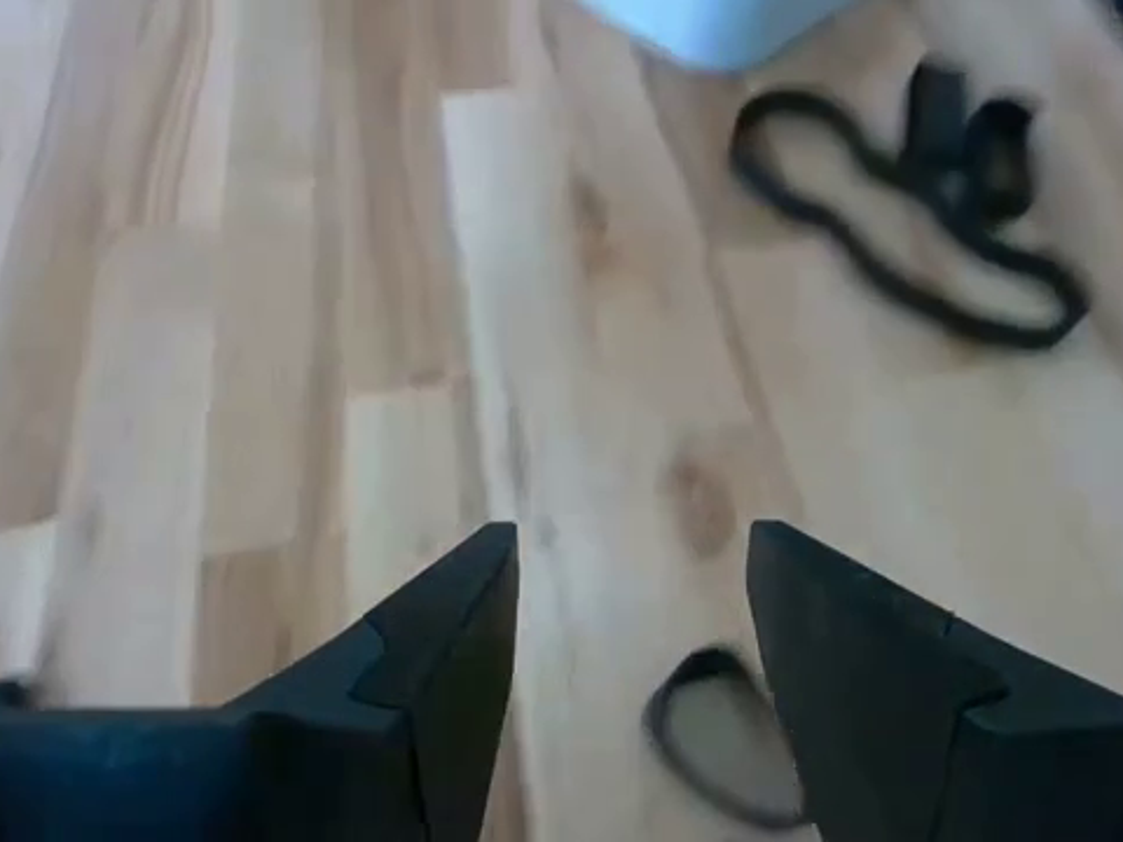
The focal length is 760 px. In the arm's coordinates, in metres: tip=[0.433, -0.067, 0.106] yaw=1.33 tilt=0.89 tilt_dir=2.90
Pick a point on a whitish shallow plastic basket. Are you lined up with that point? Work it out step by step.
Whitish shallow plastic basket: at (721, 36)
Spot straight below the gripper: (613, 711)
Gap right in the image ≈ 0.052 m
Gap up in the image ≈ 0.264 m
Image right, in the arm's axes = (cos(yaw), sin(yaw)) = (cos(1.33), sin(1.33)) = (0.238, 0.971)
Image up, in the arm's axes = (-sin(yaw), cos(yaw)) = (-0.971, 0.238)
Move = gap right · image right + gap up · image up = 0.052 · (0.238, 0.971) + 0.264 · (-0.971, 0.238) = (-0.244, 0.113) m
Target = tip + move = (0.433, -0.067) + (-0.244, 0.113) = (0.189, 0.046) m
Distance to move = √((-0.244)² + 0.113²) = 0.269 m
Lined up (within 0.02 m)? 0.269 ≥ 0.02, so no
